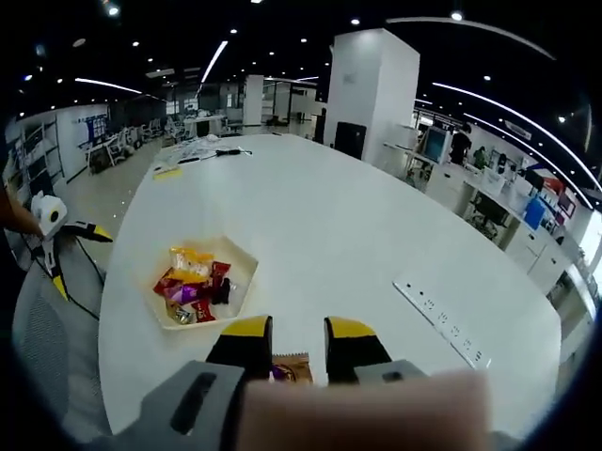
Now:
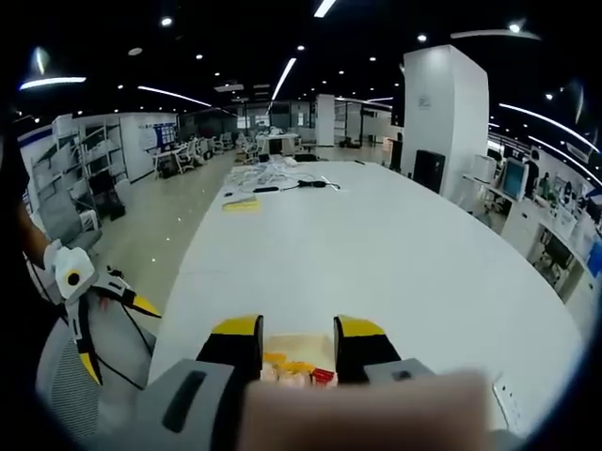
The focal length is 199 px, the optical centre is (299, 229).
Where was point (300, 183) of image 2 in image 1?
[217, 152]
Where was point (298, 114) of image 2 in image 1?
[227, 95]
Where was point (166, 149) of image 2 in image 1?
[98, 143]
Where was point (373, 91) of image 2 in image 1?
[303, 71]
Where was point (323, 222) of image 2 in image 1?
[232, 177]
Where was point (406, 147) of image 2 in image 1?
[329, 121]
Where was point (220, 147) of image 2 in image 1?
[149, 135]
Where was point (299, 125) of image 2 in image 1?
[227, 106]
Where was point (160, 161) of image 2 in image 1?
[92, 155]
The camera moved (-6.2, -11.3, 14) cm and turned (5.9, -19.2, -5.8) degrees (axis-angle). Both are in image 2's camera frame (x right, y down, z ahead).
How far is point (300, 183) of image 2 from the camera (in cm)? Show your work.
Same point in image 1: (217, 152)
Lens distortion: too large to triangulate
Depth ≈ 94.6 cm
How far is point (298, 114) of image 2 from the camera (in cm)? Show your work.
Same point in image 1: (227, 95)
Lens distortion: too large to triangulate
Depth ≈ 574.1 cm
